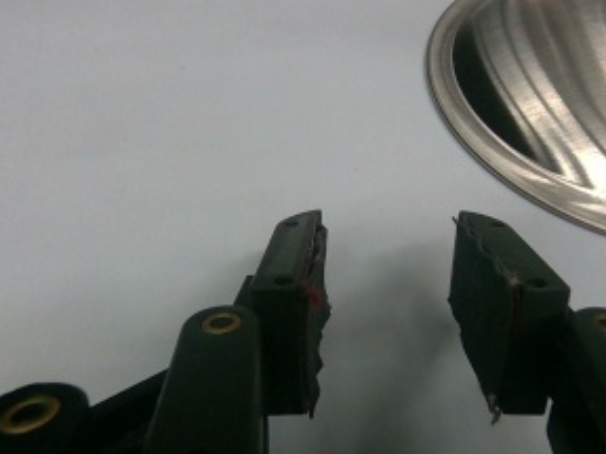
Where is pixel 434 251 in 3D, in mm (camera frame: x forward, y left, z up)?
(123, -36, -7)

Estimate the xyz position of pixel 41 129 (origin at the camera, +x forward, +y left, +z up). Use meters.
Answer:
(0.164, 0.088, 0.033)

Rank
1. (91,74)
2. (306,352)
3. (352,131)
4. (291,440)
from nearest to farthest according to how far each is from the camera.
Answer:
(306,352) < (291,440) < (352,131) < (91,74)

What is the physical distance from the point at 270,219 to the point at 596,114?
11.1cm

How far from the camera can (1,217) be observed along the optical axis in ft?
0.47

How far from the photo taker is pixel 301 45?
0.18m

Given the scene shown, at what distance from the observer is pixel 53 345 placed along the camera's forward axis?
11.9 centimetres

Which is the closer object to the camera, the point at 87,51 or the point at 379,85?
the point at 379,85

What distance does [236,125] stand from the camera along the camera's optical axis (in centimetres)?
15.7

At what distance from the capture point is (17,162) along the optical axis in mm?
156

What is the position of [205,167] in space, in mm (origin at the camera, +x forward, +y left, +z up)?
(148, 30, 19)

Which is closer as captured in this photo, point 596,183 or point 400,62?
point 596,183

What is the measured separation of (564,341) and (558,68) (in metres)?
0.13

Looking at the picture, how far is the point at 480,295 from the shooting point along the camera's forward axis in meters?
0.07

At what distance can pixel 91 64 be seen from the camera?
0.18 m

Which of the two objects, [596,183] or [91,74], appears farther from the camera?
[91,74]

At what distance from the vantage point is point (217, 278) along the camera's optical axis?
125 mm

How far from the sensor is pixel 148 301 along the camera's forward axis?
0.404 ft

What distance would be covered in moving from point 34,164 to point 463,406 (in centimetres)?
14.6

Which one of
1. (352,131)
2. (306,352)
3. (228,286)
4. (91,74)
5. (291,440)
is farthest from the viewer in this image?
(91,74)

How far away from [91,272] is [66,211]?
0.03 meters

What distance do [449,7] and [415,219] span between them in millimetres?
103

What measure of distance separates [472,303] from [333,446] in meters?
0.05
